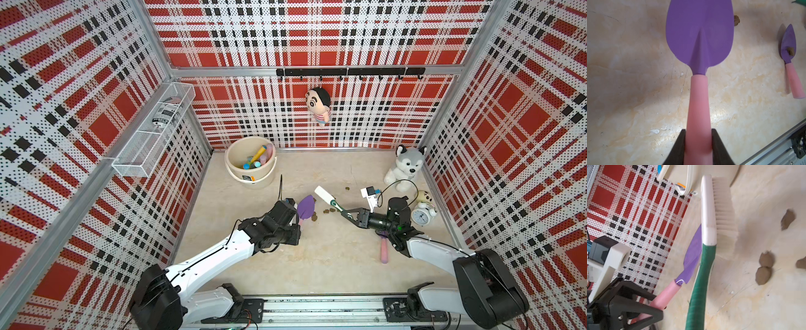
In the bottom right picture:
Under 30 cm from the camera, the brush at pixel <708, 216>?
yes

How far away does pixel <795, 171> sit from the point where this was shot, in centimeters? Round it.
28 cm

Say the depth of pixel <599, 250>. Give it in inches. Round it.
9 in

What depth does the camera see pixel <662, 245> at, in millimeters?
772 mm

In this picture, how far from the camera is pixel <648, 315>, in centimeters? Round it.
25 cm

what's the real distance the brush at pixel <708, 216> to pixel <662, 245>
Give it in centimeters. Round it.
67 cm

